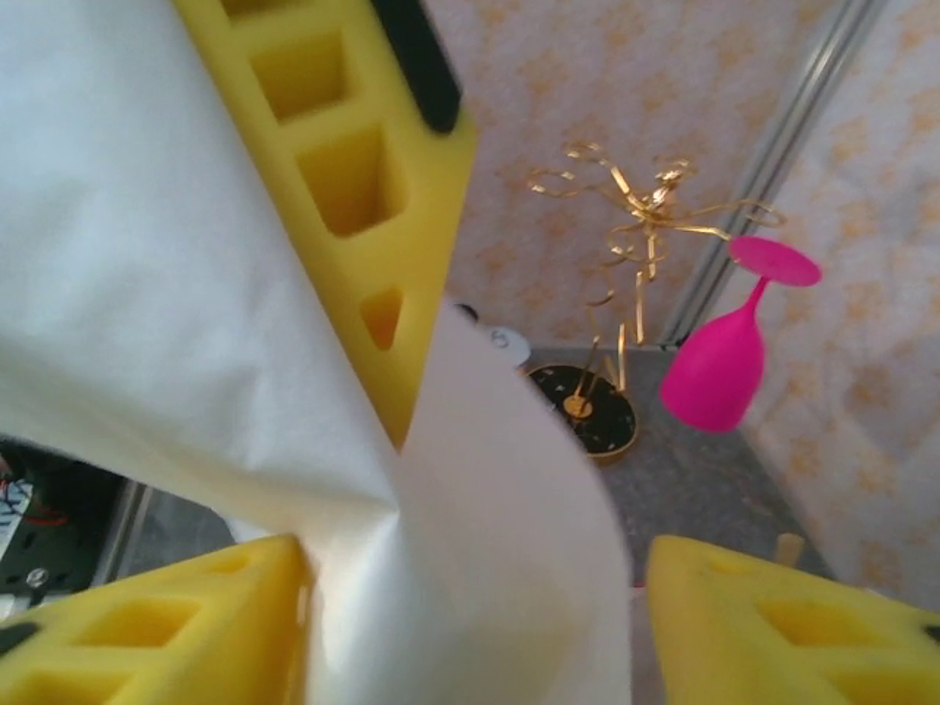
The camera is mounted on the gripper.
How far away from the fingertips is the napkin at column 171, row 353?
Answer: About 6.2 centimeters.
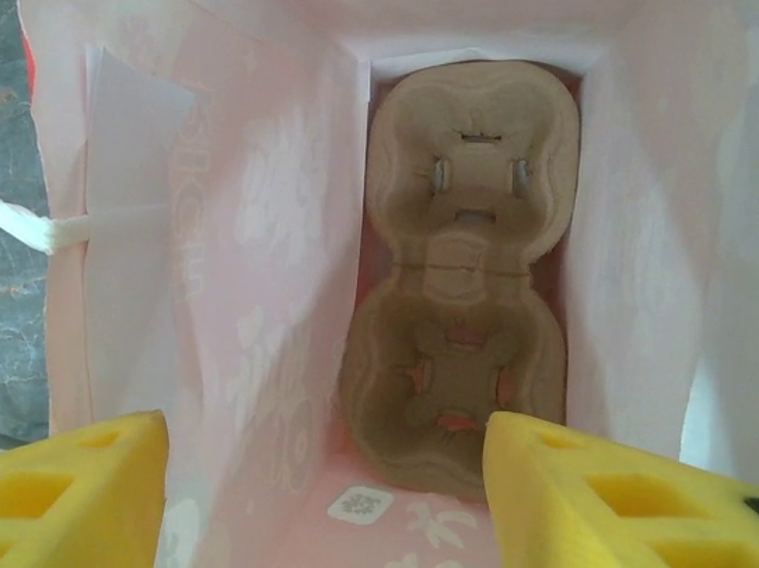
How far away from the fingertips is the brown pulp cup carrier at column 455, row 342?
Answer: About 19.5 centimeters.
